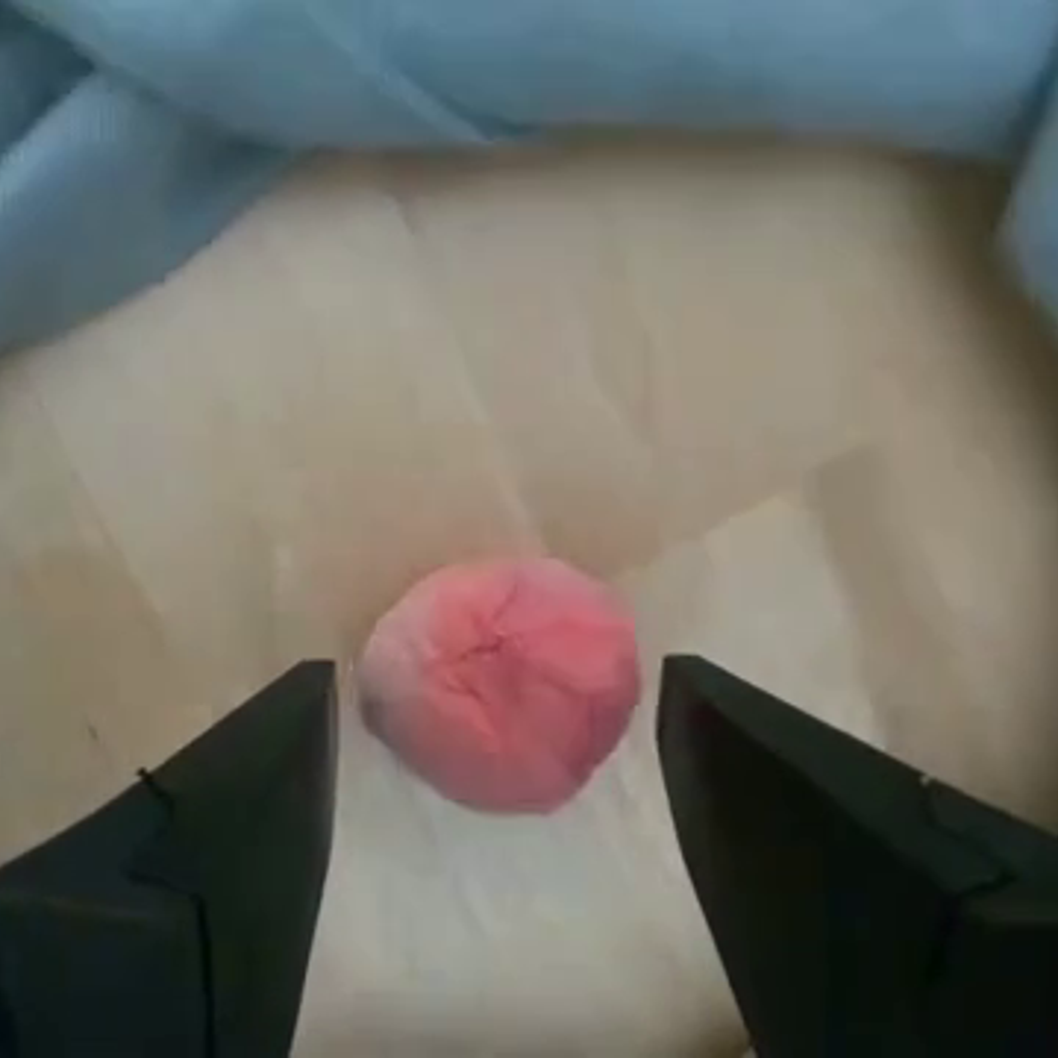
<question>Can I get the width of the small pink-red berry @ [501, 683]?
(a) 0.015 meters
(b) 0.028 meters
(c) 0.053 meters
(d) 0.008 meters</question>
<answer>b</answer>
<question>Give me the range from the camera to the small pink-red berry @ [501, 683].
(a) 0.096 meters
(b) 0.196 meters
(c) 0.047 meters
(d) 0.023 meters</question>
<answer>a</answer>
